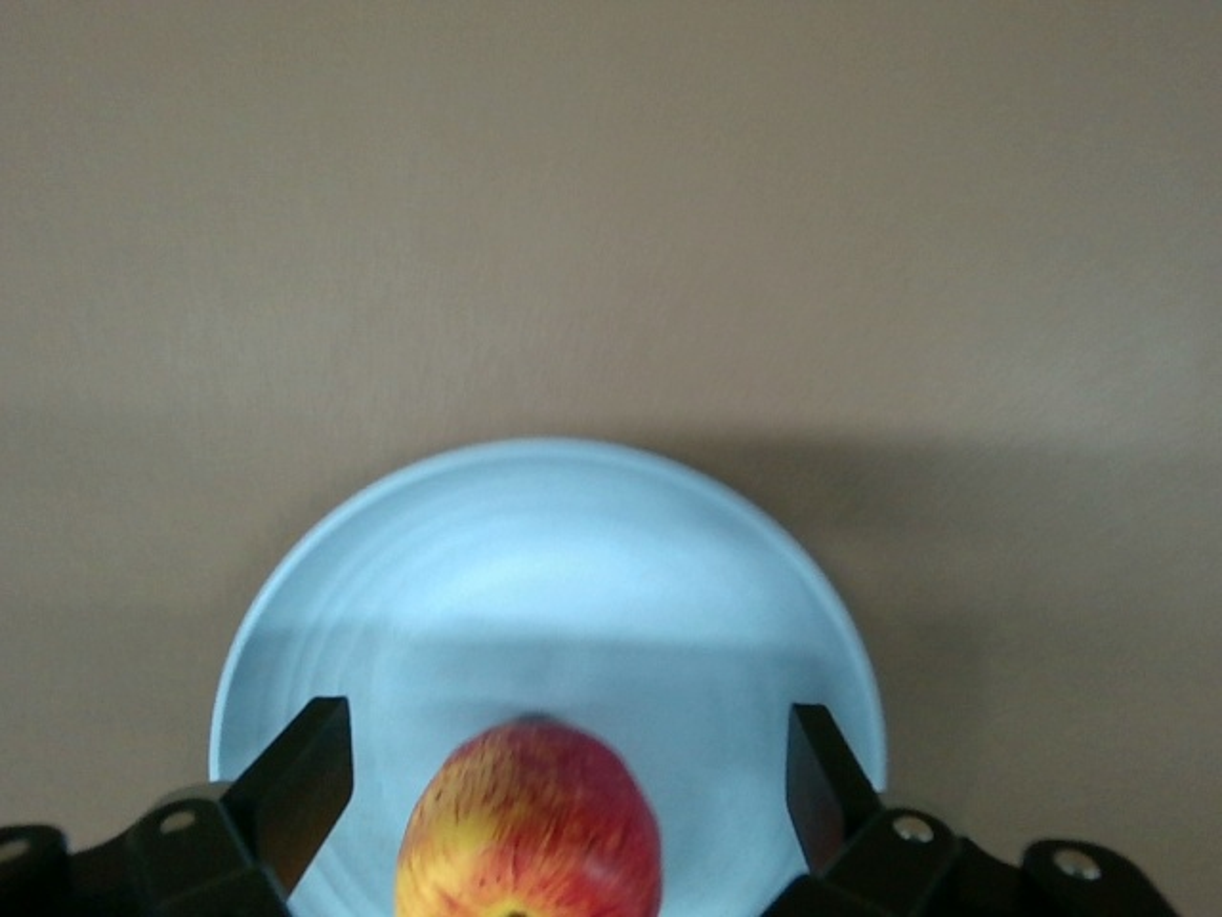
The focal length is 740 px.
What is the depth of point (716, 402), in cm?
23.9
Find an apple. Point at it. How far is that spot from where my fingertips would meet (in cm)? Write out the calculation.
Where the fingertips would meet: pixel (570, 746), depth ≈ 16.4 cm
Apple: pixel (531, 818), depth ≈ 18.6 cm
Ahead = object depth − fingertip depth = 18.6 − 16.4 = 2.2 cm
Right of the fingertips ≈ -1.1 cm
Down from the fingertips ≈ 2.7 cm
Straight-line distance = √(ahead² + right² + down²) = √(2.2² + (-1.1)² + 2.7²) = 3.7 cm
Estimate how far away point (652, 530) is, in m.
0.230
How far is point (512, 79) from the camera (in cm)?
23.4
